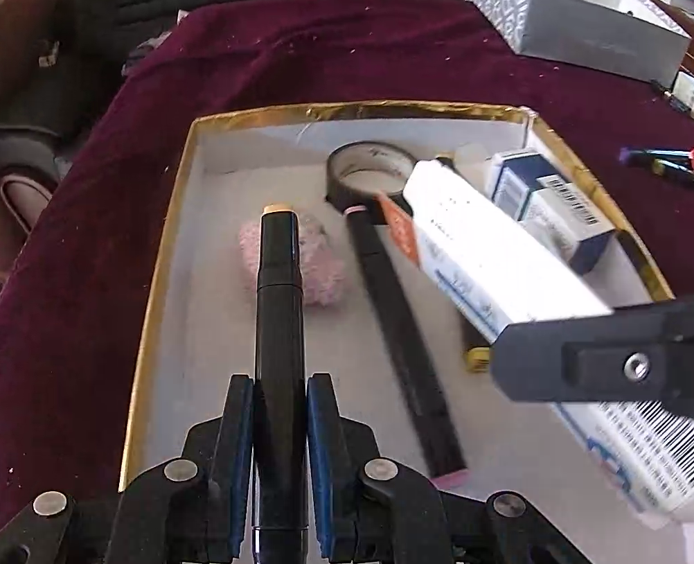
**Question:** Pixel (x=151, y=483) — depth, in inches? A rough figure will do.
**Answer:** 3

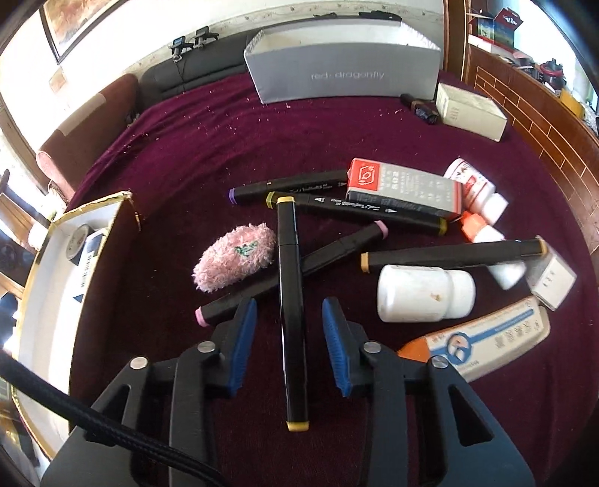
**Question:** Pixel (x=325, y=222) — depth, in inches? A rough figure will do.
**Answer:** 7

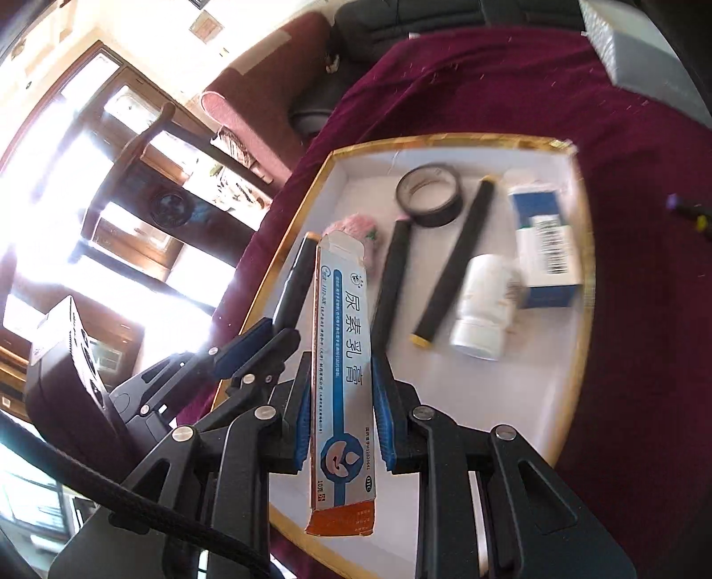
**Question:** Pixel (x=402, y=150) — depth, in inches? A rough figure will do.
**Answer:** 9

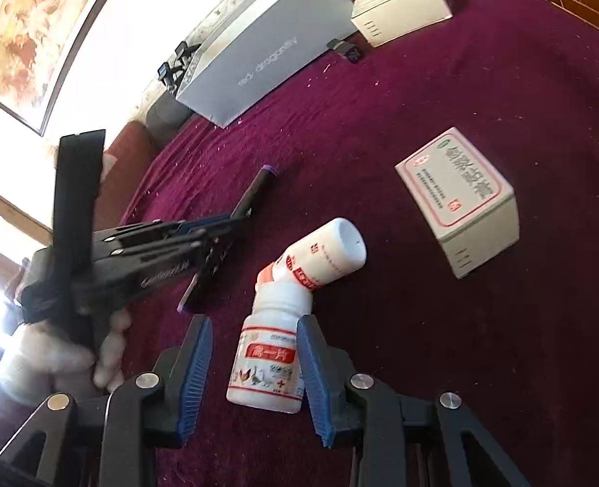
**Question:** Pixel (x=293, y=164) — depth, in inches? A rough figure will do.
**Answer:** 10

